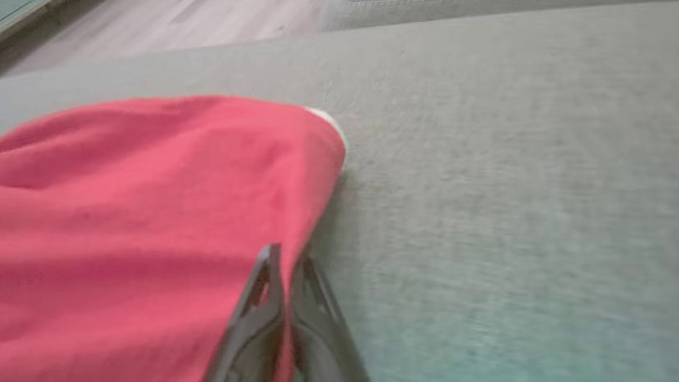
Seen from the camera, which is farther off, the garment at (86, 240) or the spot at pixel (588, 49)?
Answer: the spot at pixel (588, 49)
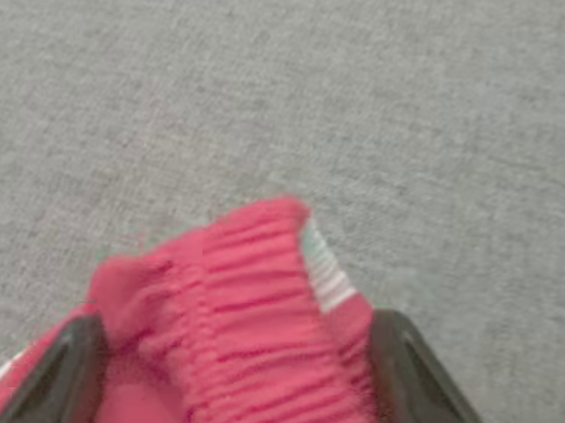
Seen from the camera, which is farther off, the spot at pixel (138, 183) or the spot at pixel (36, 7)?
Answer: the spot at pixel (36, 7)
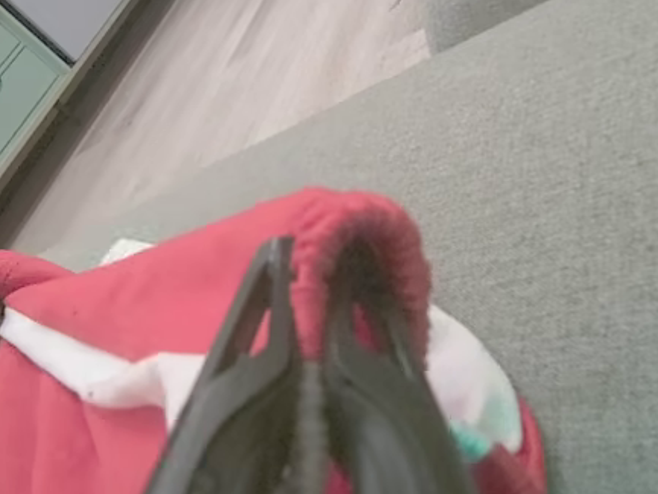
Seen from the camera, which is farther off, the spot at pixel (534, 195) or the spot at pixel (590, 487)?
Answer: the spot at pixel (534, 195)
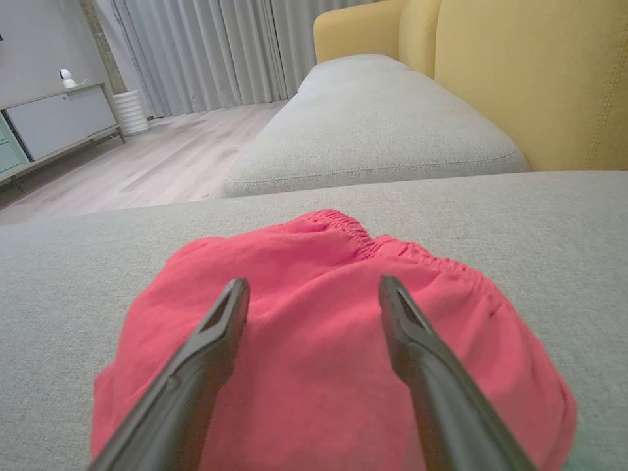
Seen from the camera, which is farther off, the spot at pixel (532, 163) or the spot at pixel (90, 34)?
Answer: the spot at pixel (90, 34)
